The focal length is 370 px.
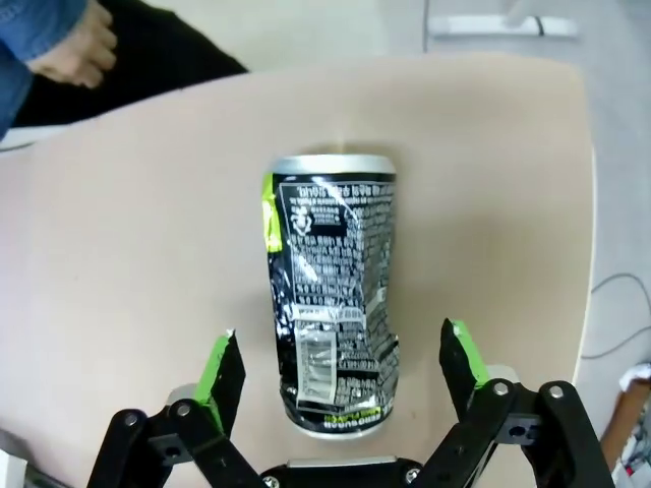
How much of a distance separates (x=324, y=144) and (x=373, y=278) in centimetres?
5.9

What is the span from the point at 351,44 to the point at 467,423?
97.1cm

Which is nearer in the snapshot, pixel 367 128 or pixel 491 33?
pixel 367 128

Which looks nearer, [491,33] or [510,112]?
[510,112]

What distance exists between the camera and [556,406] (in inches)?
3.15

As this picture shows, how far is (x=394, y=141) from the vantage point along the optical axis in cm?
14.8

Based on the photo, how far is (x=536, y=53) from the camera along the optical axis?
0.807m

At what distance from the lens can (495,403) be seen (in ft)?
0.282

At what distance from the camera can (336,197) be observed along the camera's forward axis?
0.124m

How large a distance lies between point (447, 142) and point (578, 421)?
117 mm

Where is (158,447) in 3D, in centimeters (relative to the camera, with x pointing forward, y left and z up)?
(8.9, 4.6, -5.5)

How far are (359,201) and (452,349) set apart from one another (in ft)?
0.207

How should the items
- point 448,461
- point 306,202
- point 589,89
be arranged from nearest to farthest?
point 448,461, point 306,202, point 589,89

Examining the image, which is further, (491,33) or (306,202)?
(491,33)

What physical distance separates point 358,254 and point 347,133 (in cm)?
5.4

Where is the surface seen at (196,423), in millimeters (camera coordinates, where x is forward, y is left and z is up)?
(89, 33, -45)

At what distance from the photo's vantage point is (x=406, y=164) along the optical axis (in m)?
0.150

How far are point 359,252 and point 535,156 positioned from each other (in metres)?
0.091

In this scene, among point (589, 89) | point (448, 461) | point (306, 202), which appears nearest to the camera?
point (448, 461)

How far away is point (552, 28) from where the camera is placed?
0.772m

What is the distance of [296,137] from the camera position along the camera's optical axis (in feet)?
0.496

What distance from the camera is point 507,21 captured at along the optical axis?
0.789 meters

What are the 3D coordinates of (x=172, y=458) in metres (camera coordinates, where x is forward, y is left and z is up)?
(0.092, 0.043, -0.060)
